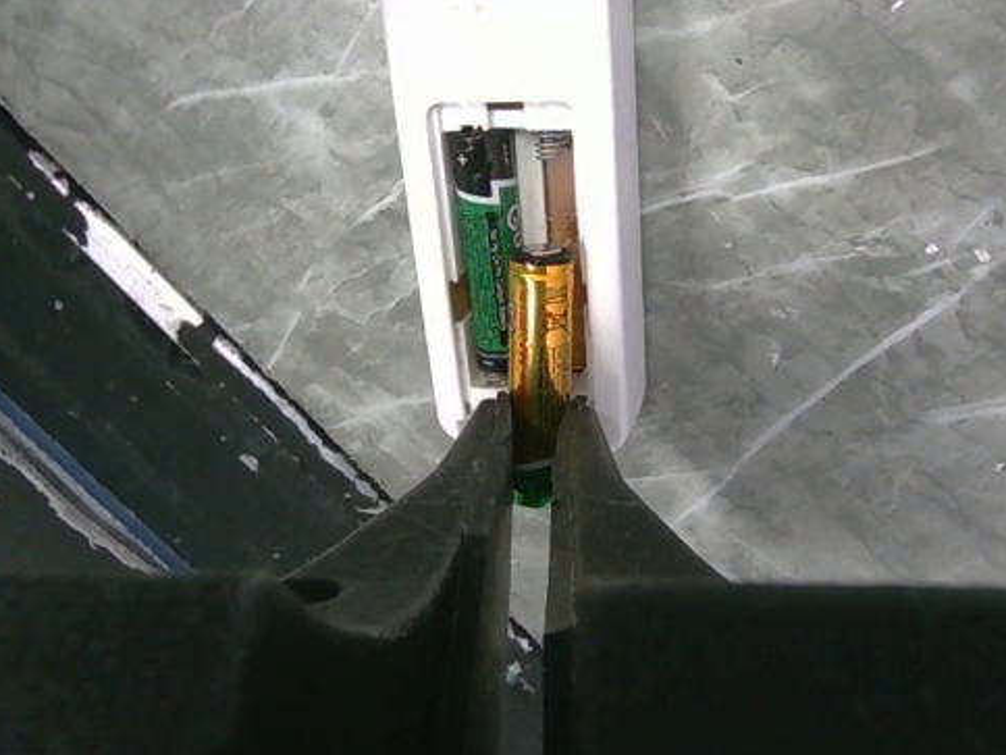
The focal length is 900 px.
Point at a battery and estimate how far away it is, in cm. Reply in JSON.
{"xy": [483, 150], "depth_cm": 14.2}
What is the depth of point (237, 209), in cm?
17.9
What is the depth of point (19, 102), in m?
0.181
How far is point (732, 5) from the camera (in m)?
0.142
